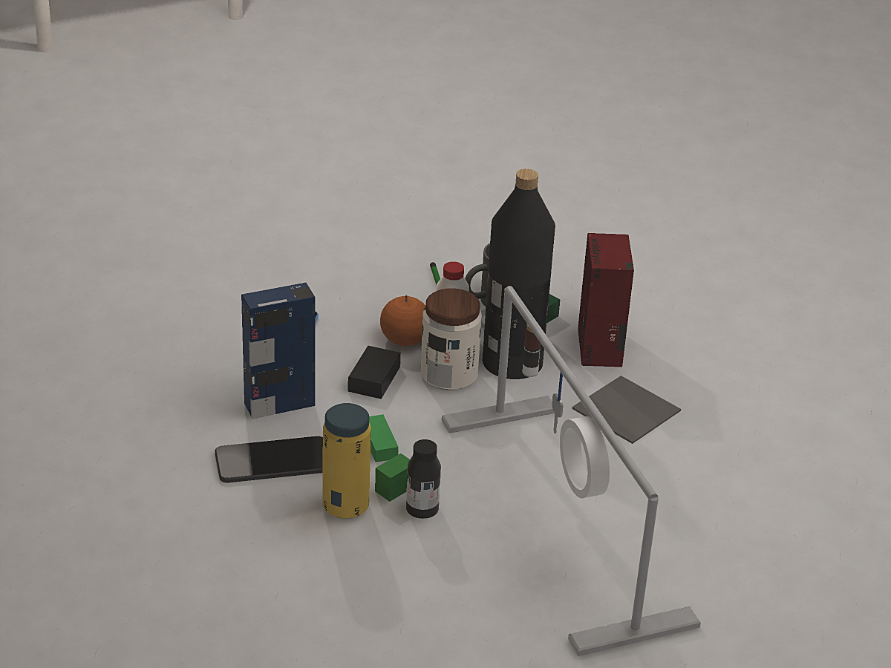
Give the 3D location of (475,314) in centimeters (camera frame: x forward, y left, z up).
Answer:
(247.4, -4.1, 2.7)

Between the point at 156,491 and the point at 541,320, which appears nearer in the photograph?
the point at 156,491

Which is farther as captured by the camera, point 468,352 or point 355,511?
point 468,352

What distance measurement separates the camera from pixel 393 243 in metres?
2.844

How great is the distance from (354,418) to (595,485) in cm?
31.5

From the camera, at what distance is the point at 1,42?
11.060 feet

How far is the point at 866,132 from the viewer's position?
3221mm

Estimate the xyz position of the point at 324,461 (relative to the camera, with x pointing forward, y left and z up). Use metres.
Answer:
(2.255, 0.152, -0.160)

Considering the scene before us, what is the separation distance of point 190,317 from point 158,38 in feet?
3.102

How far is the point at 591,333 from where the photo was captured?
256.0 cm

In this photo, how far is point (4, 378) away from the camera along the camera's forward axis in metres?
2.510

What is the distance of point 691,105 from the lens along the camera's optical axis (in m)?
3.278

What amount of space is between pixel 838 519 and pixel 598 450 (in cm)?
40.4

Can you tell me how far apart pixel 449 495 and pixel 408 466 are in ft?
0.311

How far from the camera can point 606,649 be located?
211.9 cm

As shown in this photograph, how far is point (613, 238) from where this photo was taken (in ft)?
8.411
